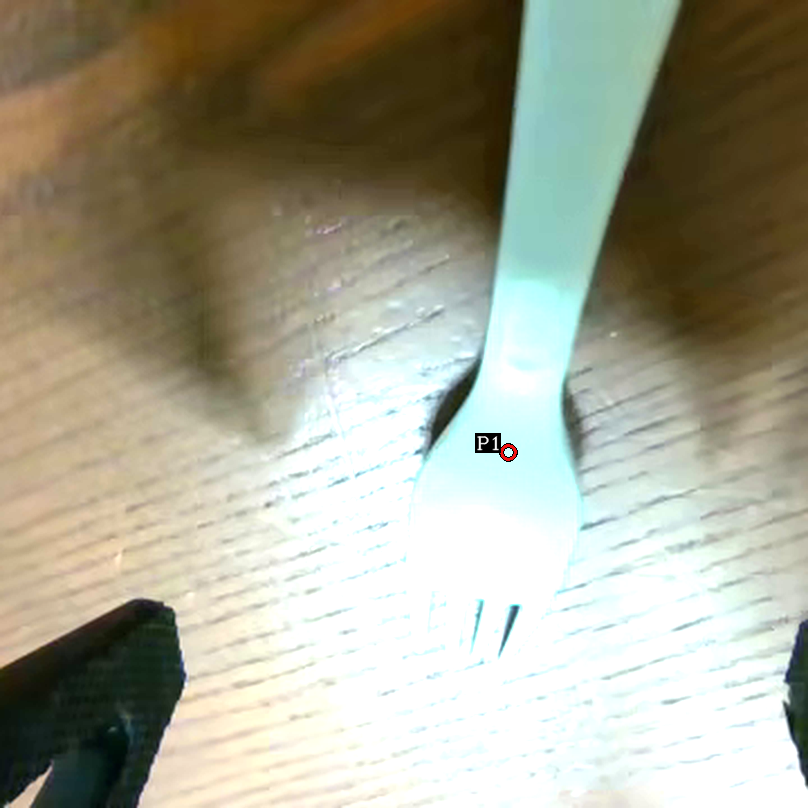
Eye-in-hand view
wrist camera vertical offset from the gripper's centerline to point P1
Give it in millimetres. That's 20 mm up, gripper frame.
